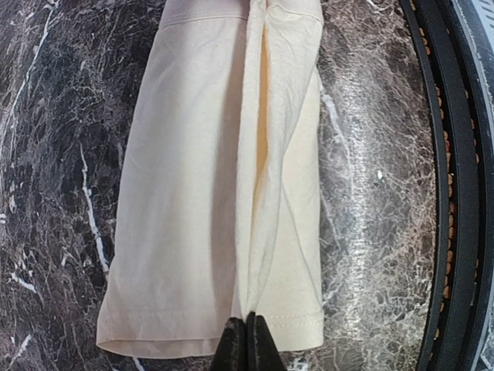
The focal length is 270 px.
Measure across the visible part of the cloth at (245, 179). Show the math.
Physical span ≈ 11.4 cm
Edge pixels: (121, 179), (318, 179)
Apparent span = 318 - 121 = 197 px
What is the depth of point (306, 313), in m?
0.13
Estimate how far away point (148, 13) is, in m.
0.17
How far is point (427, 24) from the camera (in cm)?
14.3
